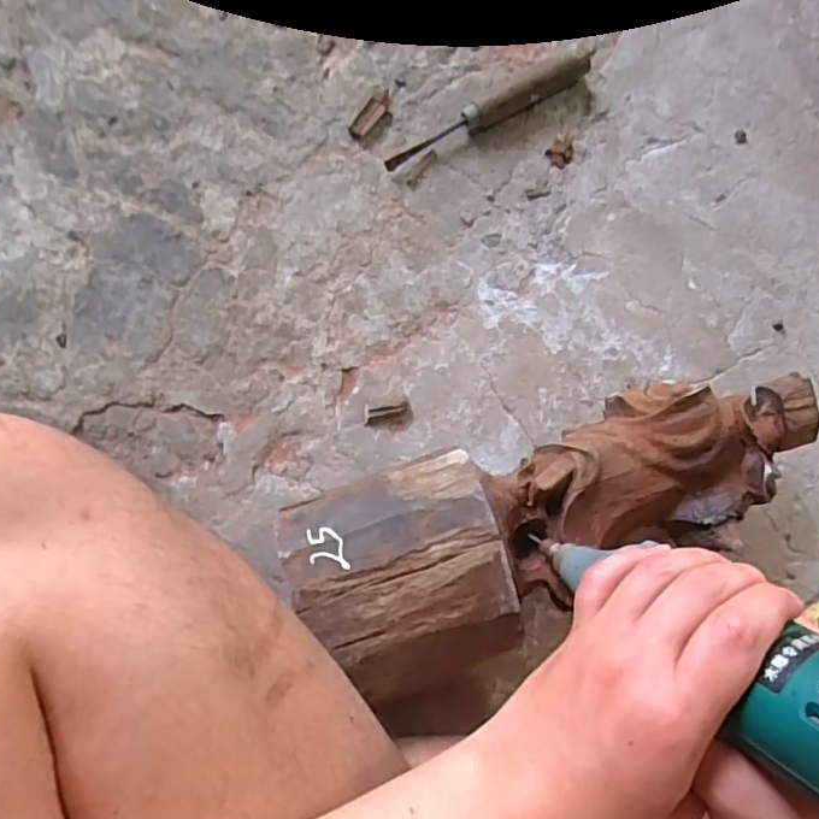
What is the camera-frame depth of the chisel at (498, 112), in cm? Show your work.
Opposite edges: (383, 162), (592, 56)
Physical span across the view ≈ 17.6 cm
Span in the image = √((592 − 383)² + (162 − 56)²) = 234 px
Focal length ≈ 670 px
Distance from the camera = focal length × physical span ÷ span in the image = 670 × 17.6 ÷ 234 = 50.4 cm
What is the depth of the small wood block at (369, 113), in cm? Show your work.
Opposite edges: (349, 135), (390, 98)
Physical span across the view ≈ 4.1 cm
Span in the image = √((390 − 349)² + (135 − 98)²) = 55 px
Distance from the camera = focal length × physical span ÷ span in the image = 670 × 4.1 ÷ 55 = 49.9 cm
